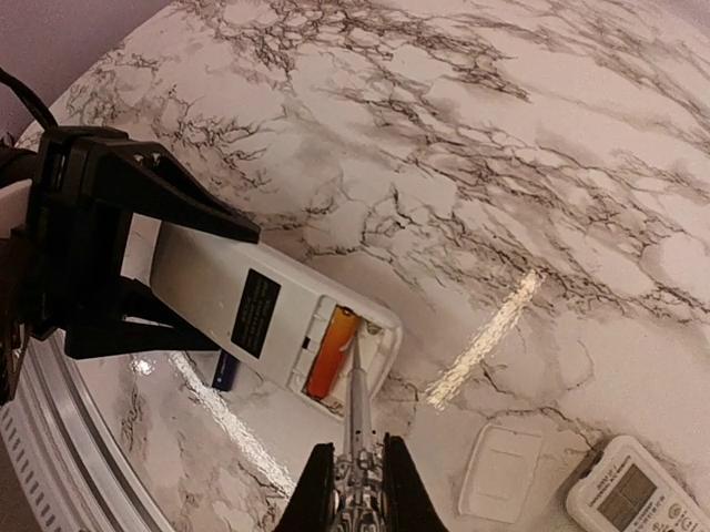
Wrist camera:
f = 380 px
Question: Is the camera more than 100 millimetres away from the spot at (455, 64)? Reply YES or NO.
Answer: YES.

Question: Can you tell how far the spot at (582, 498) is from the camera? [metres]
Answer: 0.133 metres.

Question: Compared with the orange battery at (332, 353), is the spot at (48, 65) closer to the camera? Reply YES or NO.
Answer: NO.

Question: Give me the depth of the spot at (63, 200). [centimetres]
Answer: 12.4 centimetres.

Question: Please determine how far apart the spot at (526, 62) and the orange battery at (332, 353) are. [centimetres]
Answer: 28.8 centimetres.

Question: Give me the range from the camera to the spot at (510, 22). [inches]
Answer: 11.7 inches.

